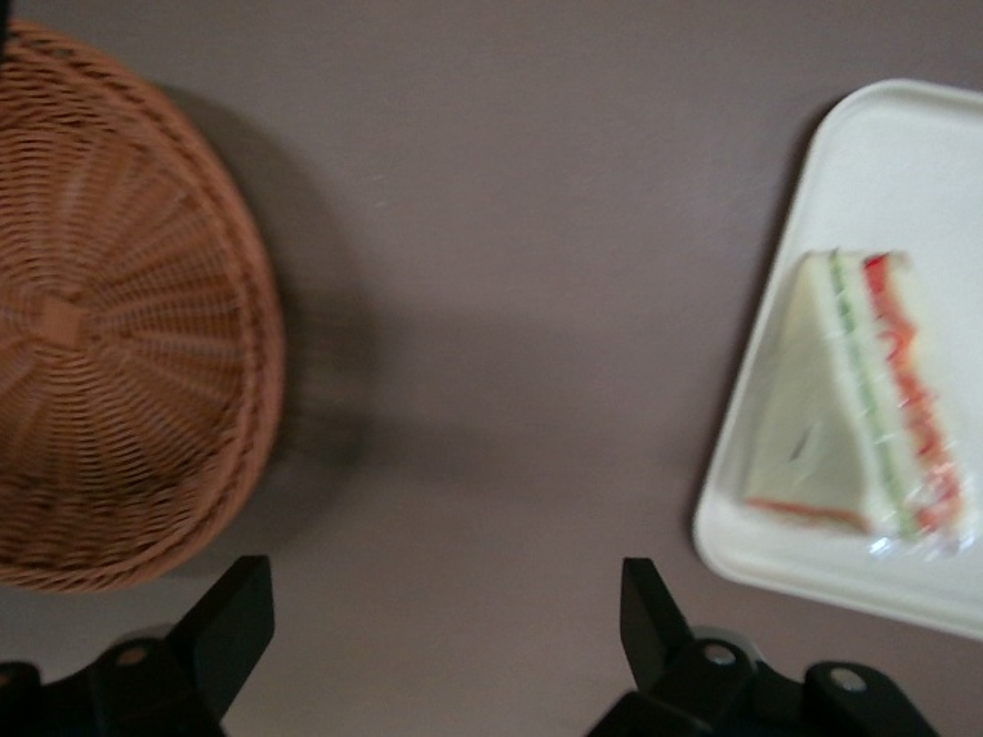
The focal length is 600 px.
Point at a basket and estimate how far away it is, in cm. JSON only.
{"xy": [109, 415], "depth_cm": 34.6}
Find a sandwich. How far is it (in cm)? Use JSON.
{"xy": [853, 399], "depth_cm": 24.7}
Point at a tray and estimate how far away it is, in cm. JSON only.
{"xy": [905, 169], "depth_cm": 29.3}
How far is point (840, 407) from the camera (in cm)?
25.1
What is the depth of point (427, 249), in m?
0.325
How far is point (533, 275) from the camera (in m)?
0.323
